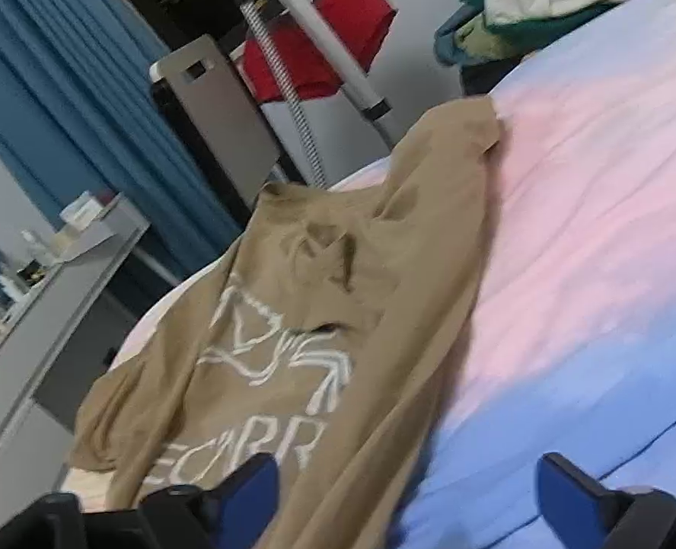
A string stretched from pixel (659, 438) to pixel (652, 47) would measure 39 cm.
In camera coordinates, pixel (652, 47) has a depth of 43 cm.
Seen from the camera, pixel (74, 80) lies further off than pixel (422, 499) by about 166 cm.
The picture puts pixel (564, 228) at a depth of 35 cm.
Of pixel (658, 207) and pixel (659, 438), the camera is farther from pixel (658, 207).
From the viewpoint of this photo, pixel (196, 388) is 49 cm away.
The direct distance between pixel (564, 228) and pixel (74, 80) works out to 208 cm.
